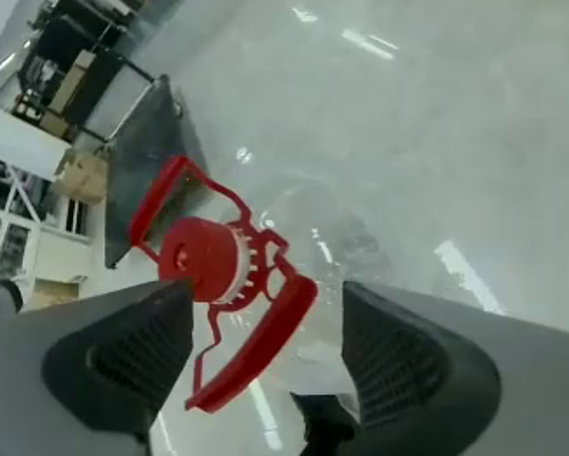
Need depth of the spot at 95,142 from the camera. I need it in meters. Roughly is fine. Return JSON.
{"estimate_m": 1.63}
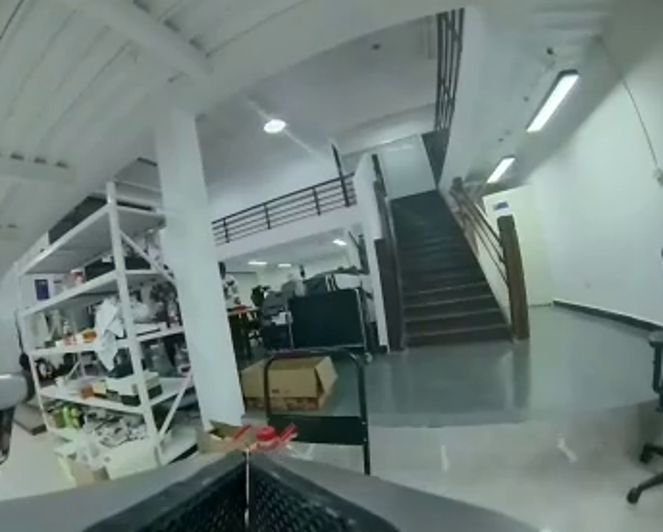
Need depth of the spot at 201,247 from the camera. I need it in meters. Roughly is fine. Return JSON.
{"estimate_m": 1.89}
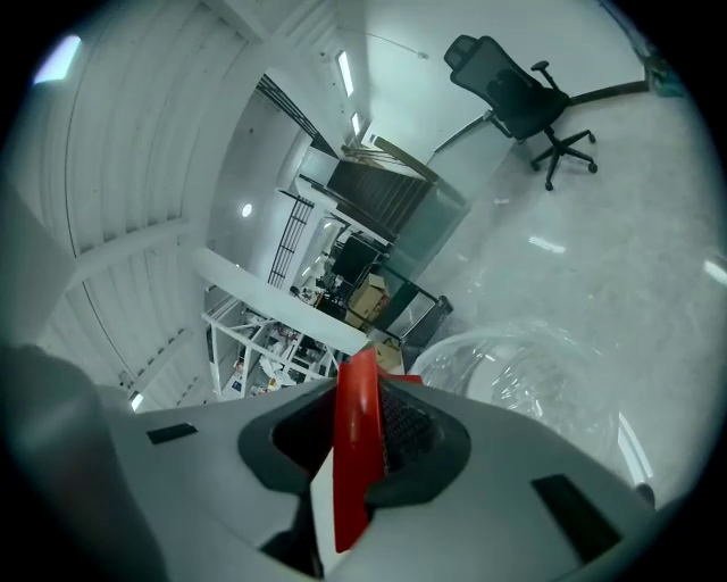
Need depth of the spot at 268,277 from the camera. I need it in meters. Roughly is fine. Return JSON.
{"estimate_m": 8.25}
